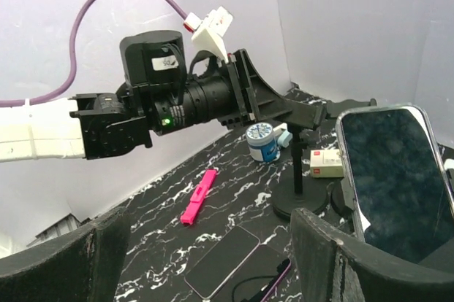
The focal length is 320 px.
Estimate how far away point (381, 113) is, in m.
0.28
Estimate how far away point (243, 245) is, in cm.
59.5
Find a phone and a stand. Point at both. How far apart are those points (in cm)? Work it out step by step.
Phone: at (404, 217), depth ~ 24.3 cm
Stand: at (303, 195), depth ~ 63.9 cm
Offset across the image ~ 2.0 cm
Depth offset = 63.9 - 24.3 = 39.6 cm
Straight-line distance = sqrt(offset across the image**2 + depth offset**2) = sqrt(2.0**2 + 39.6**2) = 39.7 cm
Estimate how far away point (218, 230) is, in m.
0.64
